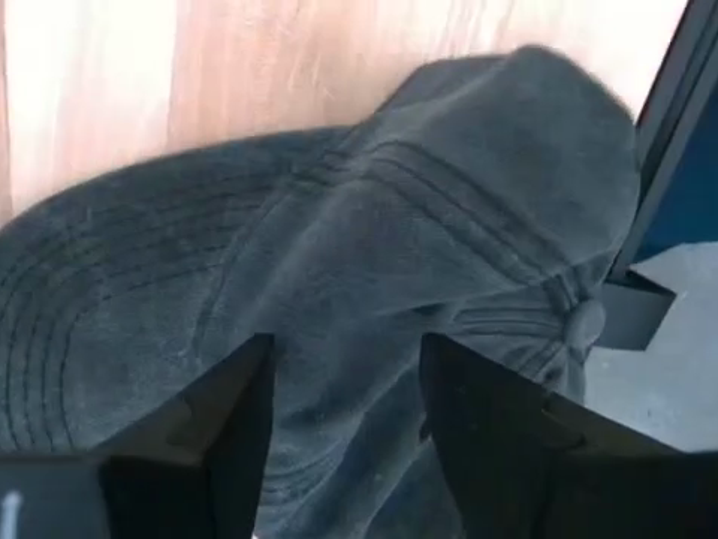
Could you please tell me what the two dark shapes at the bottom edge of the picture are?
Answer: They appear to be the fingers of the gripper.
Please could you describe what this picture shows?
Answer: A crumpled dark grey cap with stitched seams lies on a light wooden surface, with dark gripper fingers in front of it and a blue area with a grey edge at the right.
What is the forward (approach-axis) distance from the jaw tips to the dark hat seen at column 317, row 270? Tell me briefly.
Answer: Estimated 2.9 cm.
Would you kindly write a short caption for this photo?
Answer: A dark grey cap rests on a wooden surface, seen from above a gripper.
Which way in the onboard image, up or down, gets the tool pointing at the dark hat seen at column 317, row 270? Tell me briefly.
Answer: Up, toward the dark hat seen at column 317, row 270.
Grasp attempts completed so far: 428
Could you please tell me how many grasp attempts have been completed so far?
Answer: So far, 428 grasp attempts have been completed.
